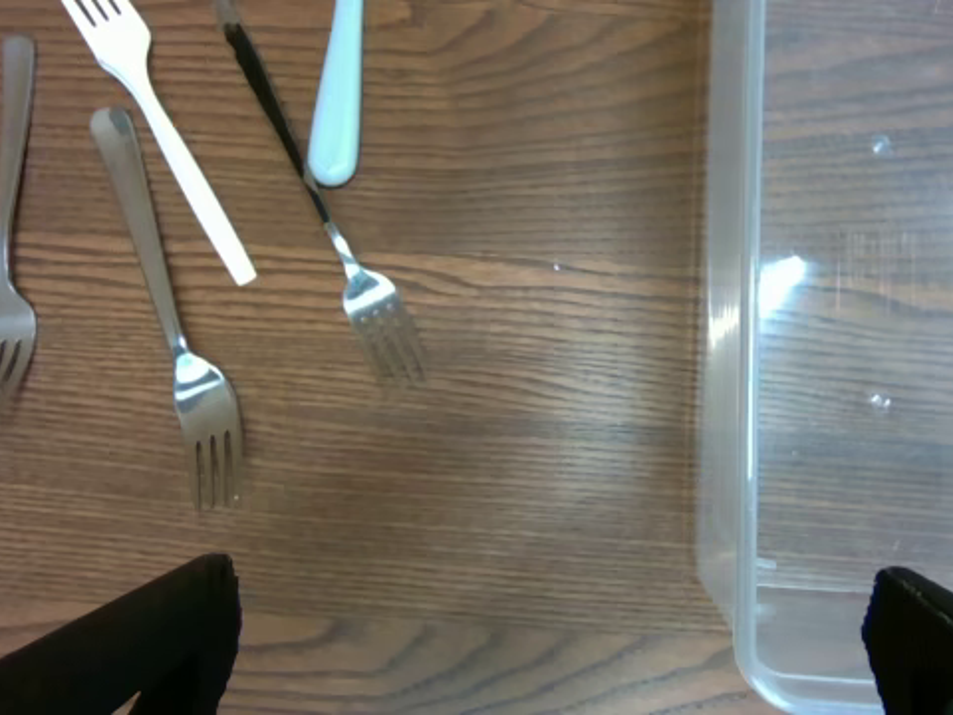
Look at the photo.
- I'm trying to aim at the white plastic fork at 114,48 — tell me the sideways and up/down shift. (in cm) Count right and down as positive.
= (-20.3, -7.2)
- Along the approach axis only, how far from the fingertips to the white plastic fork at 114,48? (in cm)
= 25.5
